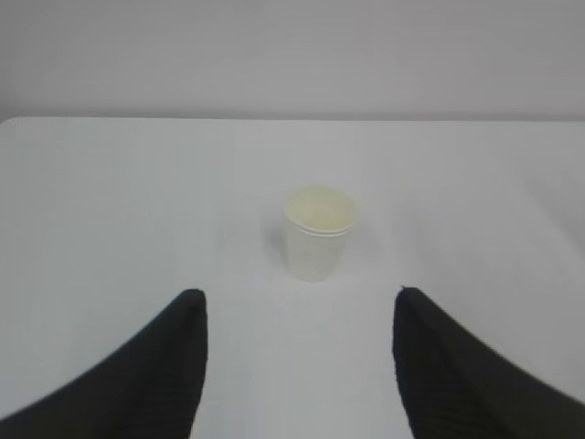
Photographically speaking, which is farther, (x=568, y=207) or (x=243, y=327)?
(x=568, y=207)

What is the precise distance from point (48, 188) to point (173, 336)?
52.4 centimetres

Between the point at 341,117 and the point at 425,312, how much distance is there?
2.154 feet

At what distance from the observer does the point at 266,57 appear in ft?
2.11

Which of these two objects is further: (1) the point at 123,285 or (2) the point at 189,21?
(2) the point at 189,21

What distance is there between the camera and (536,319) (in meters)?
0.47

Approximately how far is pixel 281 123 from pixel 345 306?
1.102 feet

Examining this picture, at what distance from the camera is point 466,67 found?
2.267ft

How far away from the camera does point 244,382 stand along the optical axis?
39.0cm

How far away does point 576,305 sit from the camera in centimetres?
48.5

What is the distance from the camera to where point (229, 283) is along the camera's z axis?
1.528 feet

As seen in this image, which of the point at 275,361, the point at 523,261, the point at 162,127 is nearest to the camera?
the point at 275,361

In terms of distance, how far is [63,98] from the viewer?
0.66m

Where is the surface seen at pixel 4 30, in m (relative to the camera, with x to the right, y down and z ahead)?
(-0.369, -0.223, 0.579)

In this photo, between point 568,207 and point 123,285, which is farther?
point 568,207

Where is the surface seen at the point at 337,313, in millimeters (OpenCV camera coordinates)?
(45, 109, 451)

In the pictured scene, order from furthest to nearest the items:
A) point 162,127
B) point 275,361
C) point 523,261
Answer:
point 162,127
point 523,261
point 275,361

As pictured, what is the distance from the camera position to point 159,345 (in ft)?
0.29

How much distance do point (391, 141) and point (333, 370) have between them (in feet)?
1.28

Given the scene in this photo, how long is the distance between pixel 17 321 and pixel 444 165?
55.0 cm

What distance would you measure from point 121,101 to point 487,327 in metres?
0.57

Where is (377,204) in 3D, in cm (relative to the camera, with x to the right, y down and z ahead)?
(10.8, -0.1, 57.7)

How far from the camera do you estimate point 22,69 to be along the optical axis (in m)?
0.62
